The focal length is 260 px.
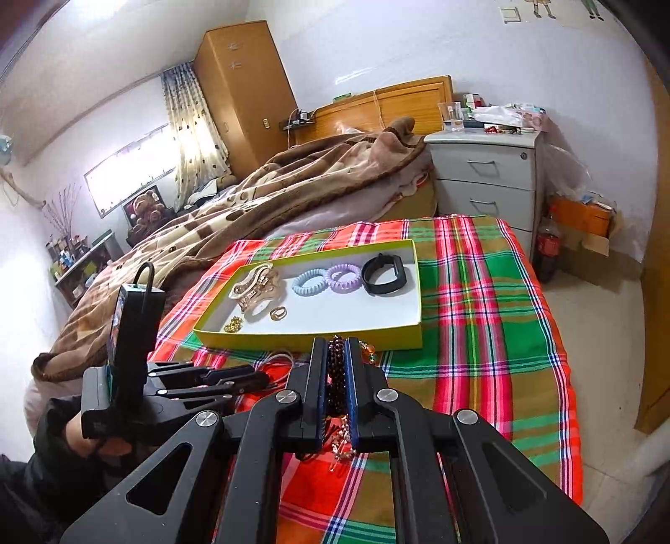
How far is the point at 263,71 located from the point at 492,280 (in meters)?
2.371

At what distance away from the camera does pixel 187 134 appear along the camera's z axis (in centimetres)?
200.7

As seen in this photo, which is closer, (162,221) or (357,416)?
(357,416)

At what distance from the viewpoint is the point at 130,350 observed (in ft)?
0.389

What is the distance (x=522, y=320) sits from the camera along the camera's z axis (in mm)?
202

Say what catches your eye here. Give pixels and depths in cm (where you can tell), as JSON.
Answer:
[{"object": "brown blanket", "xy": [251, 197]}, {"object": "dark bead bracelet", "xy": [335, 377]}, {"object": "orange pendant", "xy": [369, 350]}, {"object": "grey drawer cabinet", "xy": [486, 180], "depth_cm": 69.9}]

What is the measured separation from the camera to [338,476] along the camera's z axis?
15.2 centimetres

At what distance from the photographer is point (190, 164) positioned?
7.065 feet

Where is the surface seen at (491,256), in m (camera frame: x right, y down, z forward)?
(0.205, -0.031, 0.287)

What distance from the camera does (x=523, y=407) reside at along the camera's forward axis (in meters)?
0.141

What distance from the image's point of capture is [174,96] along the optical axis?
1.729 m

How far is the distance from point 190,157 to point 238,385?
107.33 inches

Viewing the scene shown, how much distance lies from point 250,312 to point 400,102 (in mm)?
1348

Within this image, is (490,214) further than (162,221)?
No

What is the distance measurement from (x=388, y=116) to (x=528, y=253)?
104.8cm

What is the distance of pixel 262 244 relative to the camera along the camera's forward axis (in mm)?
538

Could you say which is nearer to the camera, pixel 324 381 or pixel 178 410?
pixel 324 381

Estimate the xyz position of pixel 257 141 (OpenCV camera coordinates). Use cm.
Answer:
(-62.9, -115.4, 184.8)
